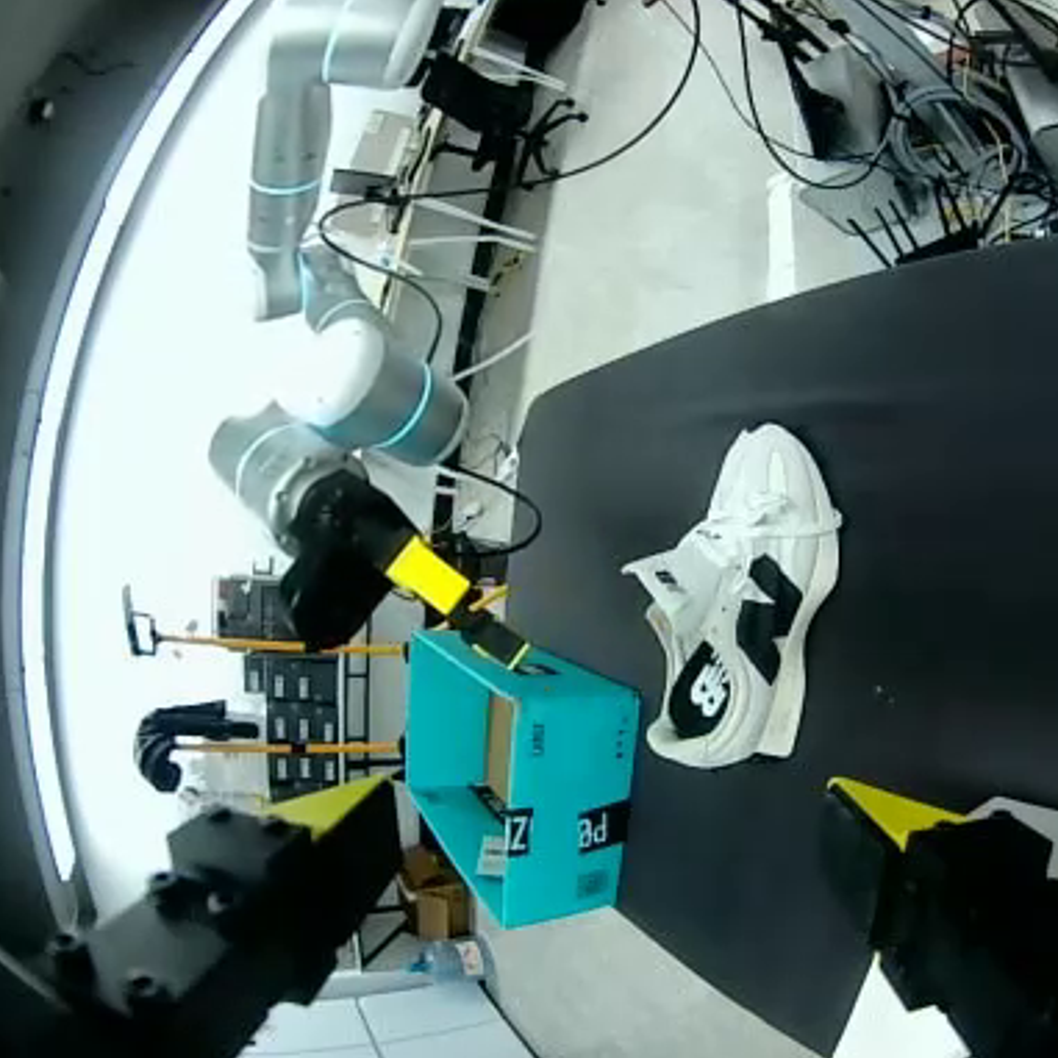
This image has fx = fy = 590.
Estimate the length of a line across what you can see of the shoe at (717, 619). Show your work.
Actual span ≈ 28.2 cm
Endpoints: (681, 763), (767, 427)
Span in pixels = √((767 − 681)² + (763 − 427)²) = 347 px
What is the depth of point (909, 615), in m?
0.392
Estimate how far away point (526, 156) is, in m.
2.769
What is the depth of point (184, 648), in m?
2.081
